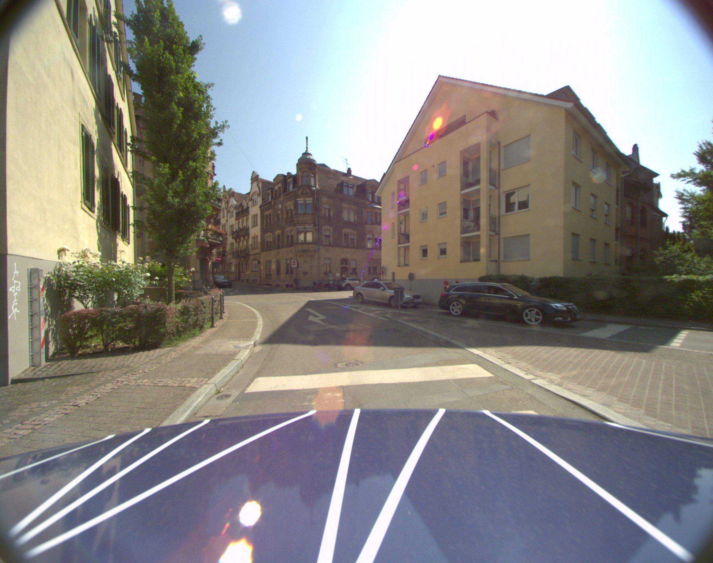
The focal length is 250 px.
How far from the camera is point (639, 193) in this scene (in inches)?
816

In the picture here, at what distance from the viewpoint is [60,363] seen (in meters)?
4.52

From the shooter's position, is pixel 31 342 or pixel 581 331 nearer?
pixel 31 342

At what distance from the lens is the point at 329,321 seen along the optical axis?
9857mm

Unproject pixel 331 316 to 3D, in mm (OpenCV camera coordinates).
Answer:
(-1150, 1415, 11082)

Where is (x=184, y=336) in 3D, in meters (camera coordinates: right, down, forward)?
(-4.18, 1.26, 6.04)

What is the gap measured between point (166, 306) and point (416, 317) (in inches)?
386

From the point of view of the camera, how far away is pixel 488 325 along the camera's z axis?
8.84 m

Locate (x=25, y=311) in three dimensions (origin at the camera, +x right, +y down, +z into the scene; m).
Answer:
(-4.94, 0.40, 3.72)

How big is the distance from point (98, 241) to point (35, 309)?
4655 mm

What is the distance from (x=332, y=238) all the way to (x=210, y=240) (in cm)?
1342

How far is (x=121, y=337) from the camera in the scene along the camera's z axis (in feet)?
15.8

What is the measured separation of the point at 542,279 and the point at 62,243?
17993 millimetres

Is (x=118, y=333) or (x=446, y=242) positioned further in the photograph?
(x=446, y=242)

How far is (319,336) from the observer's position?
743 centimetres

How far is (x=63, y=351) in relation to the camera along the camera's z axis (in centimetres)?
431

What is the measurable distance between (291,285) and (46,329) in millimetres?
27490

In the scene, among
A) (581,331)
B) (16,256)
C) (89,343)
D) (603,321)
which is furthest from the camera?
(603,321)

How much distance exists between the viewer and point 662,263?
541 inches

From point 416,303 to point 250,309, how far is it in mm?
8559

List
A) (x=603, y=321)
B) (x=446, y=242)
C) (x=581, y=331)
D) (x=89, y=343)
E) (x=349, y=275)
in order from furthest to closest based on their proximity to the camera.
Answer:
1. (x=349, y=275)
2. (x=446, y=242)
3. (x=603, y=321)
4. (x=581, y=331)
5. (x=89, y=343)

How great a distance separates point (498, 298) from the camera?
10.00 m

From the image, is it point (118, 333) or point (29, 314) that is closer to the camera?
point (29, 314)
